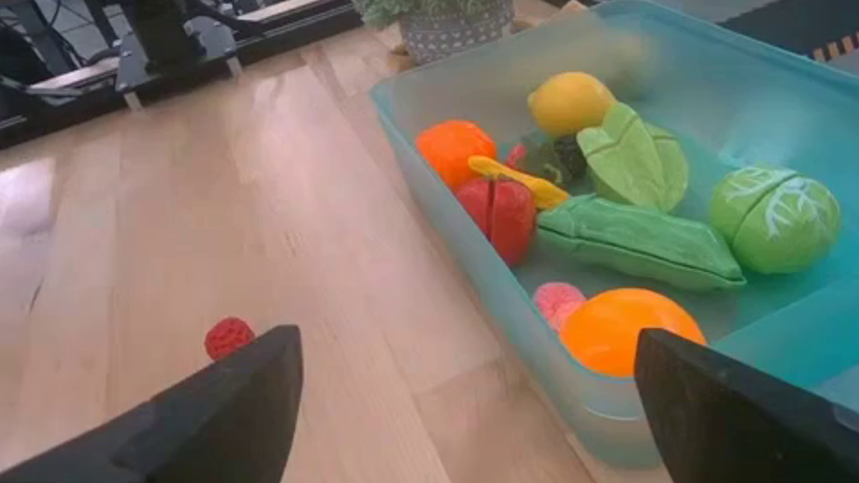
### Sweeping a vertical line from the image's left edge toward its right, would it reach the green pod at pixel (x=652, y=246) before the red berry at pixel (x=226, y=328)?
no

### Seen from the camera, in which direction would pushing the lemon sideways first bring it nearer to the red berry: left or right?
left

